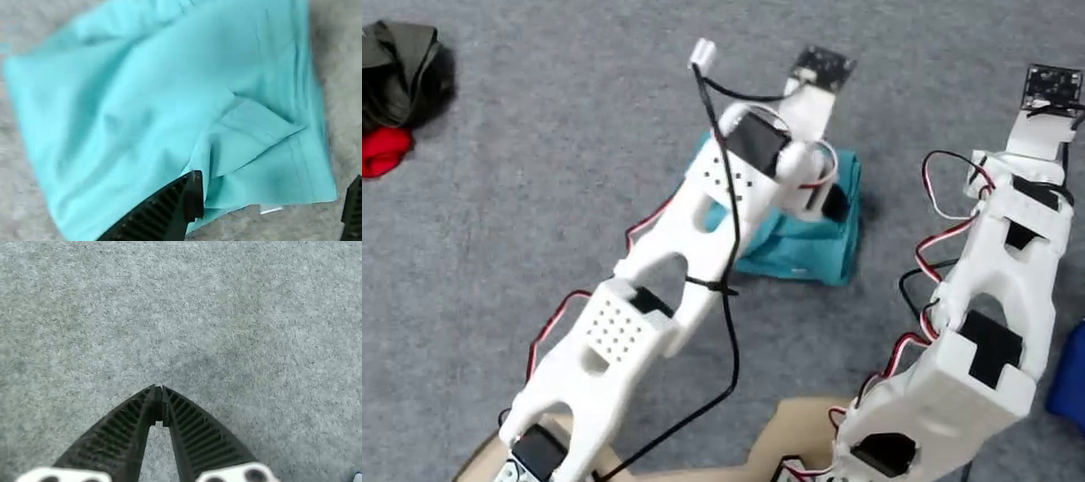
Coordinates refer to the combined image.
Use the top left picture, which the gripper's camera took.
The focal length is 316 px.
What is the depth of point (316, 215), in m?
0.218
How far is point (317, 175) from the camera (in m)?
0.212
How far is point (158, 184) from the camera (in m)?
0.209
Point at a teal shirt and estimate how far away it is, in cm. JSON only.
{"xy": [175, 97], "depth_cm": 20.8}
